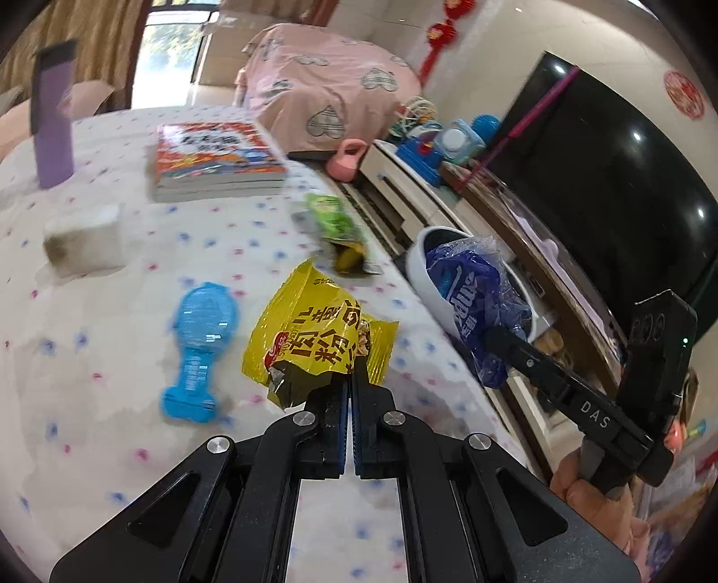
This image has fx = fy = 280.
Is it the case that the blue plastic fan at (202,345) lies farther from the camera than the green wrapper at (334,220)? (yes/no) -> no
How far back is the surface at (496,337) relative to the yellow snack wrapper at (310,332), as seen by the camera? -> Behind the yellow snack wrapper at (310,332), at a greater camera distance, sits the surface at (496,337), by 46 millimetres.
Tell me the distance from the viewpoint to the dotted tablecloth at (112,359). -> The depth of the dotted tablecloth at (112,359) is 135 millimetres.
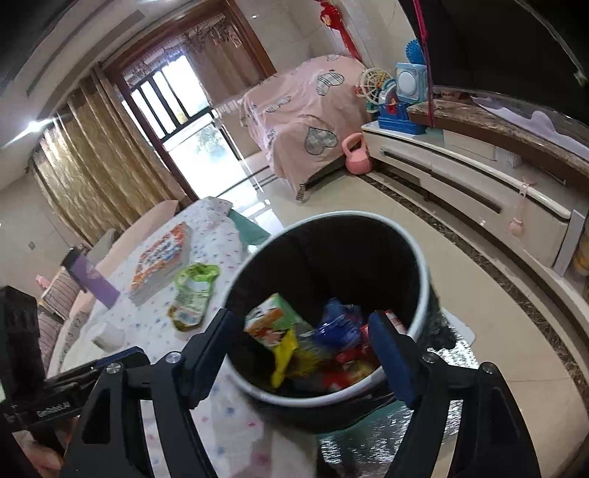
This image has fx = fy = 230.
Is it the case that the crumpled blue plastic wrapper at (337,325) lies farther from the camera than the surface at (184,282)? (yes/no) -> no
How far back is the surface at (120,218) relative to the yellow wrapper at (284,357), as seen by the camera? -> Behind the yellow wrapper at (284,357), at a greater camera distance, sits the surface at (120,218), by 1718 millimetres.
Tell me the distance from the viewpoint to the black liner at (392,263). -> The depth of the black liner at (392,263) is 216 millimetres.
